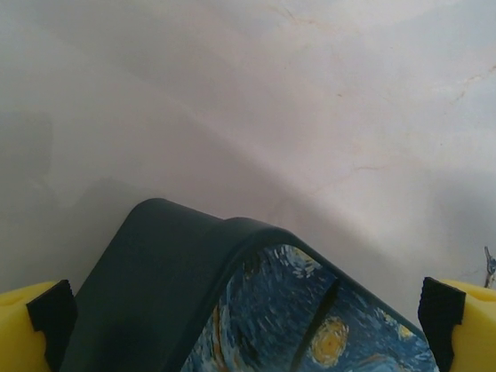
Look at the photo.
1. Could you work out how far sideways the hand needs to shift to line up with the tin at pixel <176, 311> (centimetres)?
Left: 1.5 centimetres
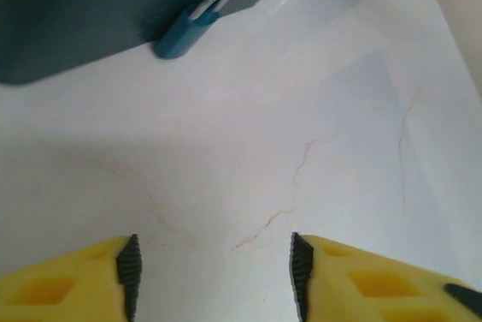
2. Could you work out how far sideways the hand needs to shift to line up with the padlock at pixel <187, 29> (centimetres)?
Left: 1.1 centimetres
